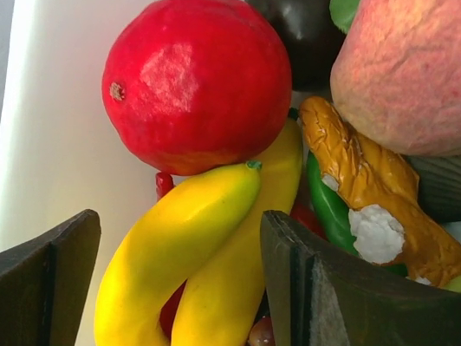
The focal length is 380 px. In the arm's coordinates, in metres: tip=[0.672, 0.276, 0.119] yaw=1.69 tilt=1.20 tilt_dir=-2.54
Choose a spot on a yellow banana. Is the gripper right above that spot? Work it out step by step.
Yellow banana: pixel (187, 225)
Spot straight below the gripper: (178, 218)
Offset right in the picture ≈ 0.003 m
Offset up in the picture ≈ -0.002 m
Picture right, in the arm's axes = (cos(yaw), sin(yaw)) = (cos(1.69), sin(1.69)) = (-0.119, 0.993)
Picture up, in the arm's axes = (-sin(yaw), cos(yaw)) = (-0.993, -0.119)
Move = offset right * picture right + offset up * picture up = 0.003 * (-0.119, 0.993) + (-0.002) * (-0.993, -0.119) = (0.002, 0.003) m
Target = tip + move = (0.672, 0.276) + (0.002, 0.003) = (0.674, 0.279) m
Distance to move = sqrt(0.002^2 + 0.003^2) = 0.004 m
Lined up (within 0.02 m)? 0.004 < 0.02, so yes
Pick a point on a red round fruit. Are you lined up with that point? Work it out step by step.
Red round fruit: pixel (198, 71)
Spot straight below the gripper: (178, 218)
Offset right in the picture ≈ 0.030 m
Offset up in the picture ≈ 0.048 m
Picture right, in the arm's axes = (cos(yaw), sin(yaw)) = (cos(1.69), sin(1.69)) = (-0.119, 0.993)
Picture up, in the arm's axes = (-sin(yaw), cos(yaw)) = (-0.993, -0.119)
Move = offset right * picture right + offset up * picture up = 0.030 * (-0.119, 0.993) + 0.048 * (-0.993, -0.119) = (-0.051, 0.024) m
Target = tip + move = (0.672, 0.276) + (-0.051, 0.024) = (0.621, 0.300) m
Distance to move = sqrt((-0.051)^2 + 0.024^2) = 0.056 m
Lined up (within 0.02 m)? 0.056 >= 0.02, so no
